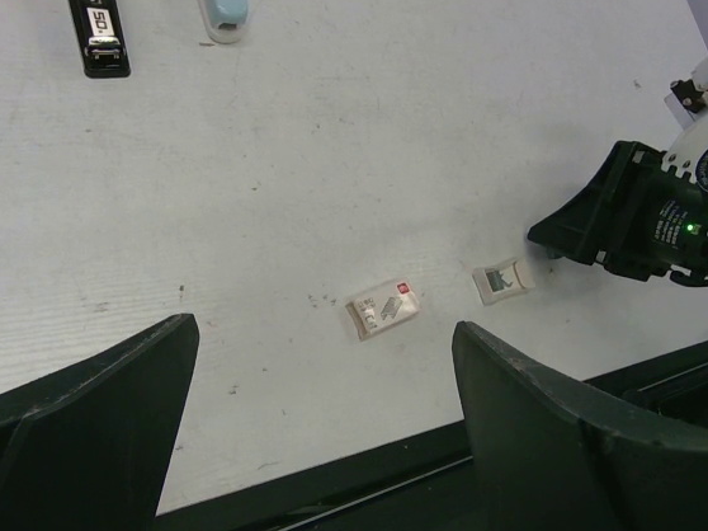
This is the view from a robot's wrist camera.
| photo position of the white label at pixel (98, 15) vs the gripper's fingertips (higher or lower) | Higher |
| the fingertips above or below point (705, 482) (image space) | Above |
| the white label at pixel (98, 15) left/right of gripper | Left |
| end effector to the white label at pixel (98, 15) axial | 10.8 in |
